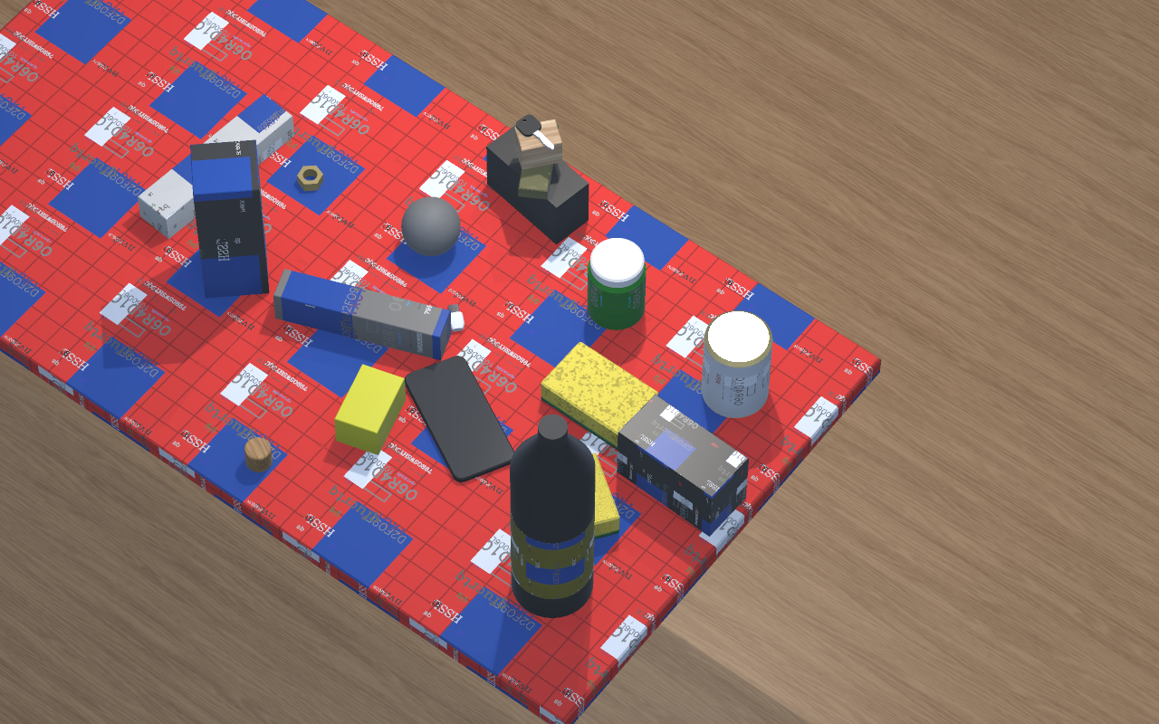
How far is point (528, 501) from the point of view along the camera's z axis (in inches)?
171.56

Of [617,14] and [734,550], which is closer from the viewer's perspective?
[734,550]

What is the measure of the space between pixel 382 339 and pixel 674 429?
1.194 ft

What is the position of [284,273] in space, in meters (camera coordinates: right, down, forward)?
(-0.327, -0.098, 4.727)

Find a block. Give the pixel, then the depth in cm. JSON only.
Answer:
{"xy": [540, 213], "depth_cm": 479.0}

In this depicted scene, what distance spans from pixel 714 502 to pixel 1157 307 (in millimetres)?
1175

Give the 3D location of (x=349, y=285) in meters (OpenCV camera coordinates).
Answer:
(-0.255, -0.085, 4.719)

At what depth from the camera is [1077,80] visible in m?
5.73

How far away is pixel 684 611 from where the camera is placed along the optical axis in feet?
17.30

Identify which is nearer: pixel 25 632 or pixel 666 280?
pixel 666 280

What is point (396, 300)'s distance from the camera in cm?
470.8

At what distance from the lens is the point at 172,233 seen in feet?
15.77

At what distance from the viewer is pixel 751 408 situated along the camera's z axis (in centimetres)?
466.9

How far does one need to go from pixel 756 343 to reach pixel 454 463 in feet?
1.16

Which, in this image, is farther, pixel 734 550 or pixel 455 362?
pixel 734 550

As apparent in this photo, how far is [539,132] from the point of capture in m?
4.73

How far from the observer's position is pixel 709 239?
5.58 m

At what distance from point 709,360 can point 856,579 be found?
0.77m
